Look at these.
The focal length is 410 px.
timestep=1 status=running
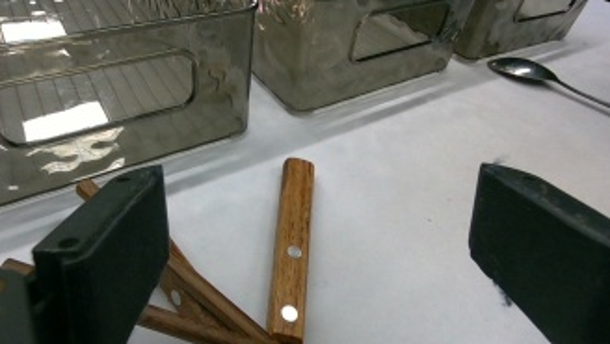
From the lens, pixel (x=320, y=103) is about 256 millimeters away.
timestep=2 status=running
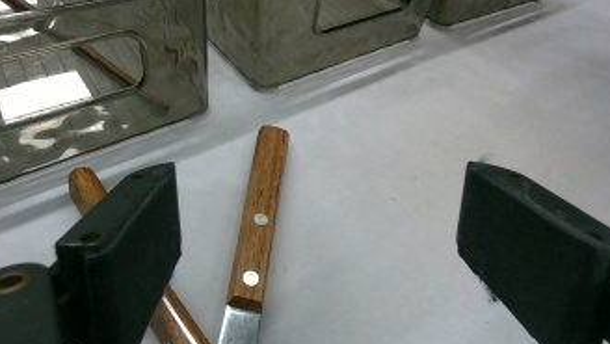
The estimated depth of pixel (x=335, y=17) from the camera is 303 millimeters.
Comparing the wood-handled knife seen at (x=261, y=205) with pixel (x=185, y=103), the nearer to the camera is the wood-handled knife seen at (x=261, y=205).
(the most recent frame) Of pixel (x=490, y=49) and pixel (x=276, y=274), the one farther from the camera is pixel (x=490, y=49).
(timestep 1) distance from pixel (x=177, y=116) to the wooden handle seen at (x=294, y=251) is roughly 90 millimeters
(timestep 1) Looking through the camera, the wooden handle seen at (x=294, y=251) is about 166 millimeters away.
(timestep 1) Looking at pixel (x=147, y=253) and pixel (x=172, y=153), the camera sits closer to pixel (x=147, y=253).
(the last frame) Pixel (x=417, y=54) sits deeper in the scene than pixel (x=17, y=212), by 125 millimeters.
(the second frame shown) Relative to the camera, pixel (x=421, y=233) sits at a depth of 193 millimeters.
